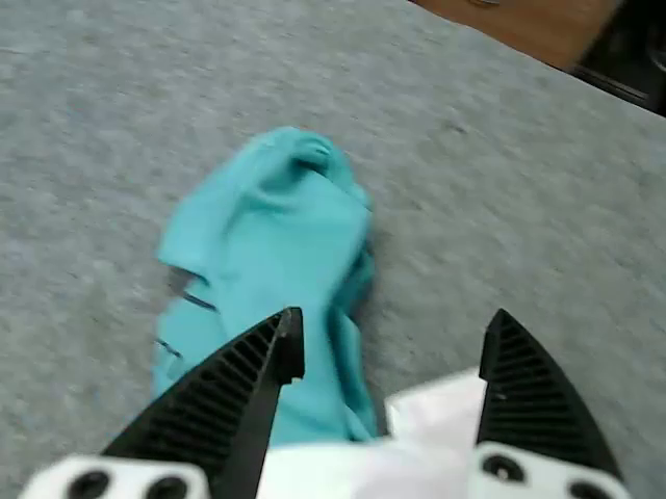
Q1. hey which is further back, the white shirt @ 442,399 or point 237,397
Use a full sentence.
A1. Of the white shirt @ 442,399 and point 237,397, the camera is farther from the white shirt @ 442,399.

Q2. What's the depth of the teal shirt @ 273,270 in this frame? Roughly is fine. Use a full sentence.
A2. Seen from the camera, the teal shirt @ 273,270 lies at a depth of 269 mm.

Q3. Find the depth of point 334,313. Roughly is fine. Use a full sentence.
A3. From the lens, point 334,313 is about 266 mm away.

Q4. What's the 3D distance the white shirt @ 442,399 to point 222,113? Roughly is fine. Use a full sentence.
A4. The white shirt @ 442,399 and point 222,113 sit about 247 mm from each other.

Q5. Which lies at the greater depth: point 264,399 or point 222,113? Use a full sentence.
A5. In this photo, of point 264,399 and point 222,113, the more distant one is point 222,113.

Q6. Note to self: check how much farther point 90,89 is from the camera than point 464,280. Roughly is fine. Use a full sentence.
A6. The depth gap between point 464,280 and the farther point 90,89 is 63 mm.

